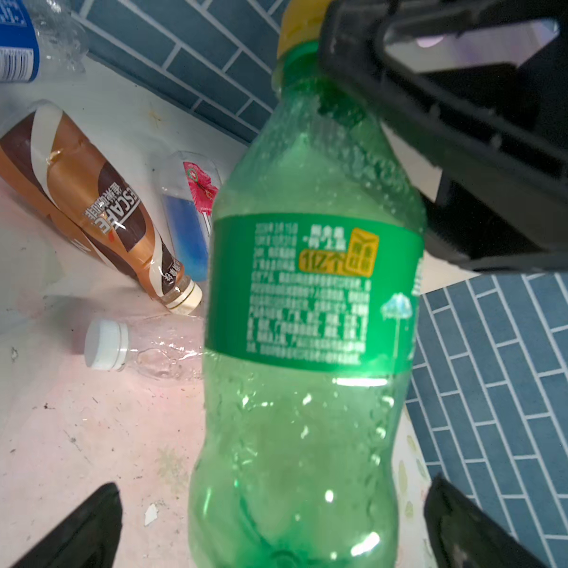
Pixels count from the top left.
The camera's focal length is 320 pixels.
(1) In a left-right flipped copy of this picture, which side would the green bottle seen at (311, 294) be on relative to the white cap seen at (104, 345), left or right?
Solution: left
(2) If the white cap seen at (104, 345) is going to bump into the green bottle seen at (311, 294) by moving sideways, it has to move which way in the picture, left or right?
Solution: right
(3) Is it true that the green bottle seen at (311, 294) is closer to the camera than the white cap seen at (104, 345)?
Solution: yes
